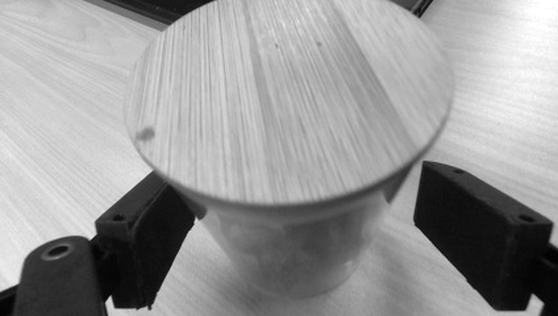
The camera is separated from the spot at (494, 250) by 6.5 centimeters.
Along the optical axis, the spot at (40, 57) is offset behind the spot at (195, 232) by 9.7 centimeters.
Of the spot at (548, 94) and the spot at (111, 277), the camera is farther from the spot at (548, 94).
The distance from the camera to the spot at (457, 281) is 11.2 centimeters.
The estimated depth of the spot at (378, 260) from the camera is 11.9 centimeters.
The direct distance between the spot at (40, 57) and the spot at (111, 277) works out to 25.2 centimeters.
